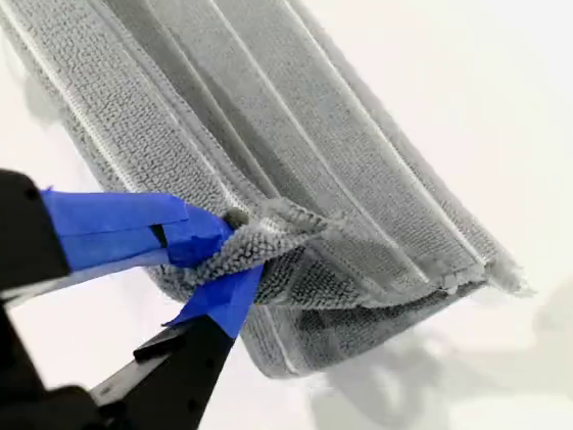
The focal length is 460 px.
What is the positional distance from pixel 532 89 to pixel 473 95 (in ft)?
0.062

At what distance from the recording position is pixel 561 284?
158mm

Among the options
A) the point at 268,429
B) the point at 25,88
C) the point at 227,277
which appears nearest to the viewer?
the point at 227,277

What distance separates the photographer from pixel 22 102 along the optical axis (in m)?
0.315

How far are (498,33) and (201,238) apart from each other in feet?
0.403

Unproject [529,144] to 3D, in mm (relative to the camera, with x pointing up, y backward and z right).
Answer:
(24, -157, 83)

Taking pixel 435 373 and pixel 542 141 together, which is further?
pixel 435 373

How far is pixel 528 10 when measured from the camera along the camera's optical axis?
0.496 ft

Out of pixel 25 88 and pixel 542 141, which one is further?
pixel 25 88

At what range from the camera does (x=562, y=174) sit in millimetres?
153

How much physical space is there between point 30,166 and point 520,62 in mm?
308

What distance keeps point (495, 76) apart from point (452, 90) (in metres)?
0.015

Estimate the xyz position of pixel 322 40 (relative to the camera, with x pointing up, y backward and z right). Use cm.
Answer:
(7.3, -19.2, 1.5)

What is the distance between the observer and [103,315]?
307 millimetres

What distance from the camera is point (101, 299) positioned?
30.5 cm

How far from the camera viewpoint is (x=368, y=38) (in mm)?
182

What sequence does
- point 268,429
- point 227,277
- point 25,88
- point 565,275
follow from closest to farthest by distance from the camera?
point 227,277 → point 565,275 → point 268,429 → point 25,88

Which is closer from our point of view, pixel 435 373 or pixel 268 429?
pixel 435 373

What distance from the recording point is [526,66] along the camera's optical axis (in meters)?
0.154

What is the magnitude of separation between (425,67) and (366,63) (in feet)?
0.080

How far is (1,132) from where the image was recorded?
1.107ft

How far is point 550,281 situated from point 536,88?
0.216 feet

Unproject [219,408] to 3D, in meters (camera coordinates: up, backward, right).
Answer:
(-0.109, -0.264, -0.038)
